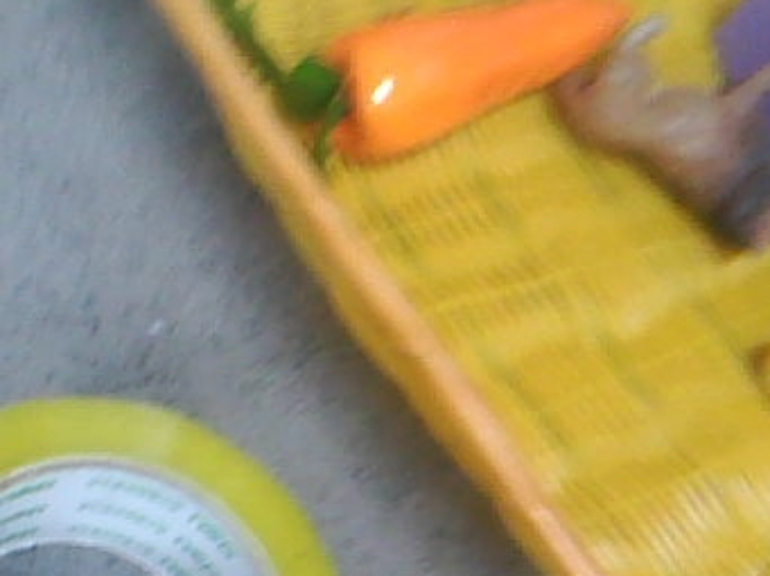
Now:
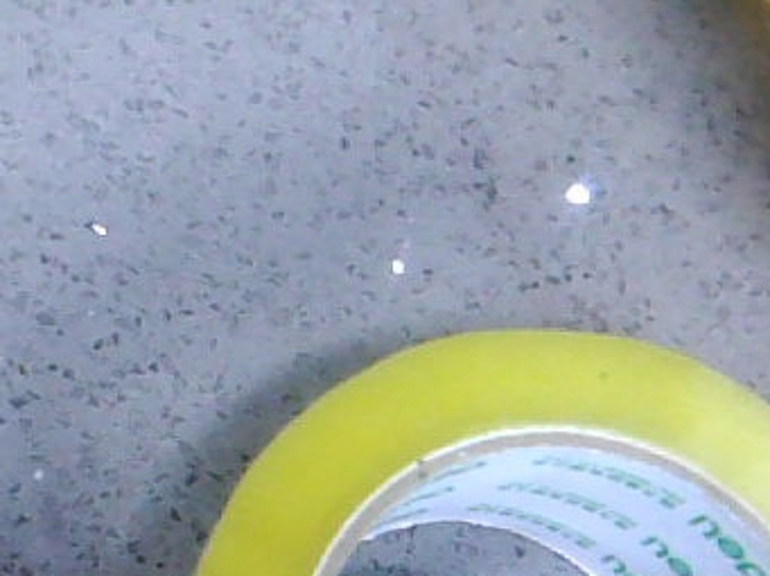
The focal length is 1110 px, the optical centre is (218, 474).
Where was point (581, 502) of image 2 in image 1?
[132, 516]
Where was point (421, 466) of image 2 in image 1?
[4, 480]
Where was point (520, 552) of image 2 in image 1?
[111, 562]
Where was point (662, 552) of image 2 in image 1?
[186, 547]
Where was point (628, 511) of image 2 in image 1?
[159, 519]
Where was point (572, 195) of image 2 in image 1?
[153, 328]
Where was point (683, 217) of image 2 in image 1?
[228, 343]
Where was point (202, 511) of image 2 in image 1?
out of view
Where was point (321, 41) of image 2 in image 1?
out of view
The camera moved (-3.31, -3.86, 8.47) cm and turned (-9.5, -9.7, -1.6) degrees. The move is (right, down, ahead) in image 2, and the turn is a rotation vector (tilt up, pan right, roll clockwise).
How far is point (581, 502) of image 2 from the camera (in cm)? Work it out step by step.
Same point in image 1: (132, 516)
Lens distortion: small
Corrected for the turn = (132, 516) rotated by (9.5, 9.7, 1.6) degrees = (322, 331)
Shift in x = 322 - 581 = -259 px
Pixels from centre = 322 - 218 = 104 px
Depth = (focal length * move right - pixels from centre * move ahead) / shift = (1110 * (-3.31) - 104 * 8.47) / (-259) = (-3674.1 - 880.88) / (-259) = -4554.98 / (-259) = 17.6 cm
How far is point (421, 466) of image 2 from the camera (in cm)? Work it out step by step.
Same point in image 1: (4, 480)
Lens distortion: small
Corrected for the turn = (4, 480) rotated by (9.5, 9.7, 1.6) degrees = (196, 292)
Shift in x = 196 - 421 = -225 px
Pixels from centre = 196 - 218 = -22 px
Depth = (focal length * move right - pixels from centre * move ahead) / shift = (1110 * (-3.31) - (-22) * 8.47) / (-225) = (-3674.1 - (-186.34)) / (-225) = -3487.76 / (-225) = 15.5 cm
